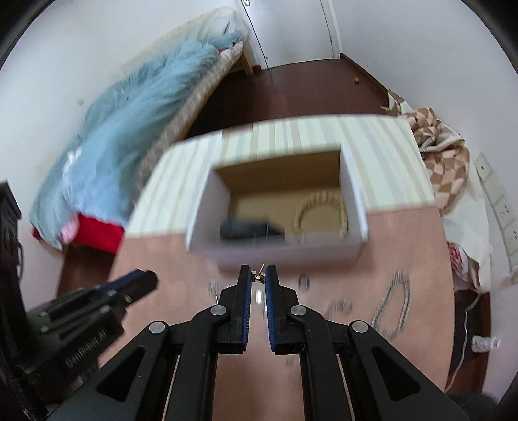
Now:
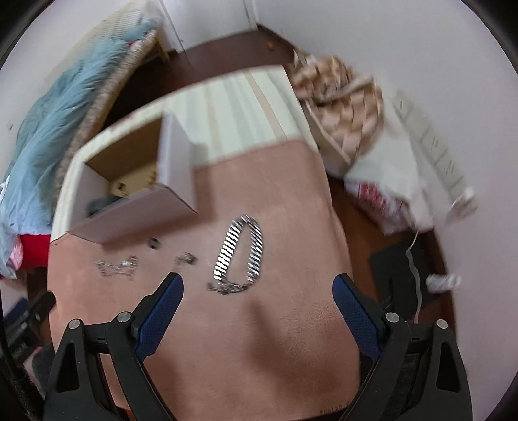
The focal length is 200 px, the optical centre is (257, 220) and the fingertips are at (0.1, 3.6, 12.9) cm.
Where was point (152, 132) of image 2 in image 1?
[311, 162]
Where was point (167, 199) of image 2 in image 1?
[350, 248]
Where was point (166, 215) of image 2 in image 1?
[326, 258]
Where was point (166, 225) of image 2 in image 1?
[318, 266]
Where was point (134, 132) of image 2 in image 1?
[297, 155]
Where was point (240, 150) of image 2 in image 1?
[393, 205]
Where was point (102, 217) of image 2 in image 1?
[271, 251]
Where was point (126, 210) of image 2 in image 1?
[300, 251]
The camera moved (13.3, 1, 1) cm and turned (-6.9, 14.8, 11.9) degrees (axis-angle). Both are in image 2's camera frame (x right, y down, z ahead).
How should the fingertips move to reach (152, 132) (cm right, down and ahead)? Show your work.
Match in image 1: (311, 162)
Lens distortion: too large to triangulate
Depth by eye ≈ 22.7 cm
Right of the camera ≈ -14.2 cm
Down from the camera ≈ -12.0 cm
Offset = (right, down, depth) - fingertips = (-14.2, -12.0, 22.7) - (0.1, 3.6, 12.9) = (-14.3, -15.6, 9.8) cm
Between the fingers? no
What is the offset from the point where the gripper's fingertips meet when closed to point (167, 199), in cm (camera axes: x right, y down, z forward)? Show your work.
Match in image 1: (350, 248)
Lens distortion: too large to triangulate
Depth by eye ≈ 18.4 cm
Right of the camera ≈ -9.0 cm
Down from the camera ≈ -2.0 cm
Offset = (right, down, depth) - fingertips = (-9.0, -2.0, 18.4) - (0.1, 3.6, 12.9) = (-9.1, -5.6, 5.5) cm
Between the fingers? no
